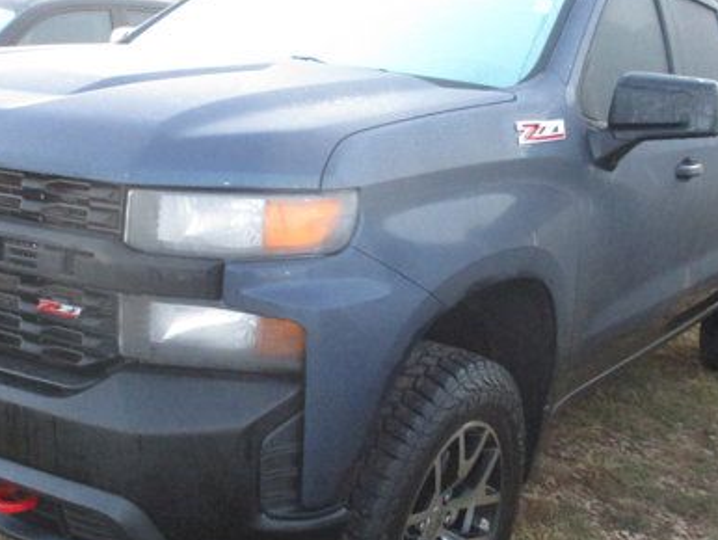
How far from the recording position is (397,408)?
7.85 ft

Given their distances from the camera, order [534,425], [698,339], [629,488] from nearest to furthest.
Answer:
[534,425]
[629,488]
[698,339]

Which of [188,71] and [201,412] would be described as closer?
[201,412]

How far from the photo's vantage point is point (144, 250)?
2092 millimetres

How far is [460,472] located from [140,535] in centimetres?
84

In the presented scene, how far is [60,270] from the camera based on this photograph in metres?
2.13

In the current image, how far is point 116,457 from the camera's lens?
6.78 ft

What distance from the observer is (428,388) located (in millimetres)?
2432

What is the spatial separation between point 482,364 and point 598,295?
29.4 inches

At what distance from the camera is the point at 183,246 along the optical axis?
210 centimetres

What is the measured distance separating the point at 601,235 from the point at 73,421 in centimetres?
165

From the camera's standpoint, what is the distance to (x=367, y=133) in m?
2.32

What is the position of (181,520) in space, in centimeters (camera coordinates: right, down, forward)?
(-34, 47, 213)

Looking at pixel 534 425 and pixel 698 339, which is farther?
pixel 698 339

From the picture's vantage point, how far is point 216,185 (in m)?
2.10

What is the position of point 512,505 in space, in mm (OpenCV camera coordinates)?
(385, 592, 2877)

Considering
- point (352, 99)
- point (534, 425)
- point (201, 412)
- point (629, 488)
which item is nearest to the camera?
point (201, 412)

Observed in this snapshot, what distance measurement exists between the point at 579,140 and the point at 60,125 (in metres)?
1.47

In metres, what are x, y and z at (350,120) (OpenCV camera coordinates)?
(-0.02, -0.31, 2.36)

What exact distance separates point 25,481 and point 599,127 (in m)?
1.86

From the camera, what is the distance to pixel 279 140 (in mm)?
2192

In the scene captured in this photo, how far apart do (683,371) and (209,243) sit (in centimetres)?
362

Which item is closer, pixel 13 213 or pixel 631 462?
pixel 13 213
